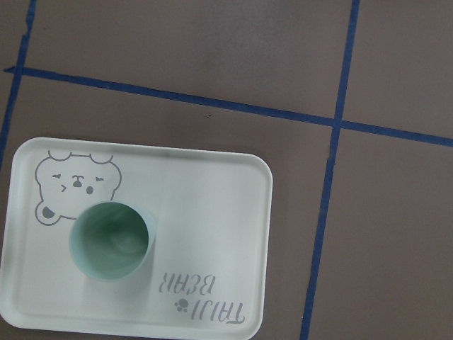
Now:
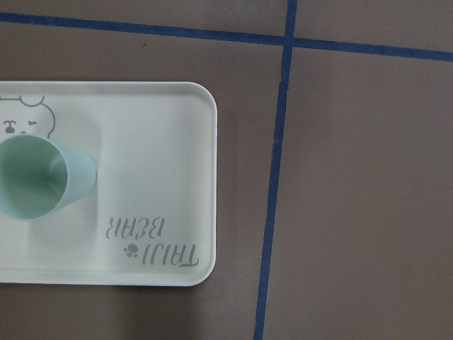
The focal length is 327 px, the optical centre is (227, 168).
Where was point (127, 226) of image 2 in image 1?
[179, 281]
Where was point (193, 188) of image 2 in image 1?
[244, 250]
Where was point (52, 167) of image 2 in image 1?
[114, 221]
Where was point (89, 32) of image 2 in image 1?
[159, 101]
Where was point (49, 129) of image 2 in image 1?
[115, 186]
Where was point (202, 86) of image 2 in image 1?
[260, 158]
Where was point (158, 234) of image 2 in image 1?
[209, 291]
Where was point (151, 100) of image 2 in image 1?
[211, 166]
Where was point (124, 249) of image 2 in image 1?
[175, 304]
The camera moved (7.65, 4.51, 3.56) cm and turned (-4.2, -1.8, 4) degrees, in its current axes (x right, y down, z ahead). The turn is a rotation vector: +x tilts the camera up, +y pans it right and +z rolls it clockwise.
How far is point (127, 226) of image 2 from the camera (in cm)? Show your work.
Same point in image 1: (179, 281)
Lens distortion: small
Without the rotation = (179, 281) rotated by (4.2, 1.8, -4) degrees = (197, 257)
Shift in x = 197 − 127 = 70 px
Pixels from centre = 197 − 227 = -30 px
Depth = (focal length × move right − pixels from centre × move ahead) / shift = (327 × 7.65 − (-30) × 3.56) / 70 = (2501.55 − (-106.8)) / 70 = 2608.35 / 70 = 37.3 cm
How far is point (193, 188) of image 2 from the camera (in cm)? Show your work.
Same point in image 1: (244, 250)
Lens distortion: small
Without the rotation = (244, 250) rotated by (4.2, 1.8, -4) degrees = (259, 223)
Shift in x = 259 − 193 = 66 px
Pixels from centre = 259 − 227 = 32 px
Depth = (focal length × move right − pixels from centre × move ahead) / shift = (327 × 7.65 − 32 × 3.56) / 66 = (2501.55 − 113.92) / 66 = 2387.63 / 66 = 36.2 cm
